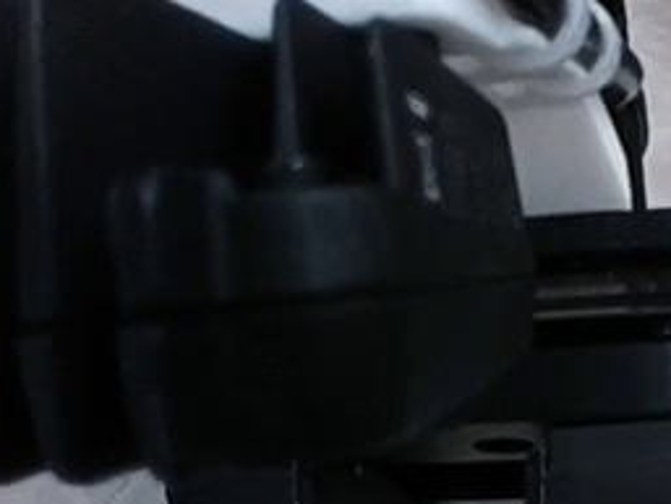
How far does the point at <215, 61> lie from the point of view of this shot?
2.9 in.
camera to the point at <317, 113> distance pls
2.7 in.
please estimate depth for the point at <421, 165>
2.7 in.
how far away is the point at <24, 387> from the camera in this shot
2.4 in.
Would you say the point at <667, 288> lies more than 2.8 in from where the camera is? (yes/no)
Yes.
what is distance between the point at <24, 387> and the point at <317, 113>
1.1 in.
